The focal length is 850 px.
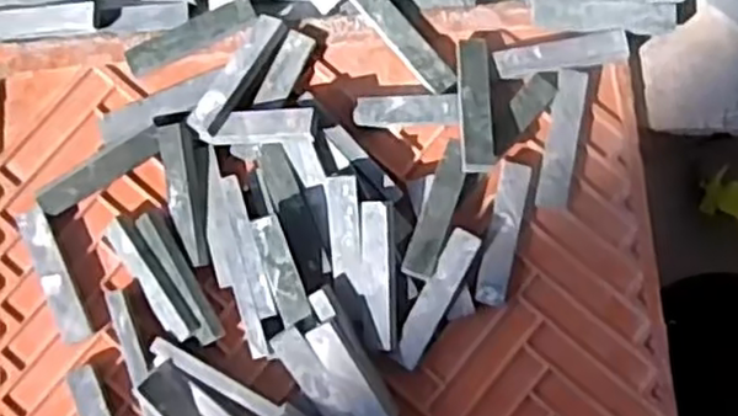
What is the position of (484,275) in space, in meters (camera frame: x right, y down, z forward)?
(0.050, 0.029, 0.374)

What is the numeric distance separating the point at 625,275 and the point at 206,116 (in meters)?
0.197

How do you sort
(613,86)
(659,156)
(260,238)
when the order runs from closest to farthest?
(260,238), (613,86), (659,156)

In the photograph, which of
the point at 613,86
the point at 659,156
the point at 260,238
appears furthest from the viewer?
the point at 659,156

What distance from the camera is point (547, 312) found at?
37.7 cm

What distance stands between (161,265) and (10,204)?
0.252 feet

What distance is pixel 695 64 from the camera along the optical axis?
15.51 inches

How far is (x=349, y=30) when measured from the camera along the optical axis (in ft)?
1.296

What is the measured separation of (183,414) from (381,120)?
0.505ft

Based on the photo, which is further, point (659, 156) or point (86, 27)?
point (659, 156)

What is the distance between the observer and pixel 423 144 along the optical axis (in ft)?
1.277

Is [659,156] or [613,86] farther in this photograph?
[659,156]

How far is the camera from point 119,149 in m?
0.381

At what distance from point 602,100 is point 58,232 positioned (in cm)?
25.3

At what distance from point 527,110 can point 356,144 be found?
7.8cm

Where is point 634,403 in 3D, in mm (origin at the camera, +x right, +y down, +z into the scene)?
(113, 83, 369)

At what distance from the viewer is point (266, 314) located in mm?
361

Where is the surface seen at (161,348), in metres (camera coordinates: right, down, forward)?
(-0.089, 0.061, 0.366)

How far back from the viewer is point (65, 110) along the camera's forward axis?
1.279 ft

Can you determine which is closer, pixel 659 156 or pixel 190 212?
pixel 190 212

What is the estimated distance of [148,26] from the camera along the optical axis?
393 mm

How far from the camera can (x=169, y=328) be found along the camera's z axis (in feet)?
1.207
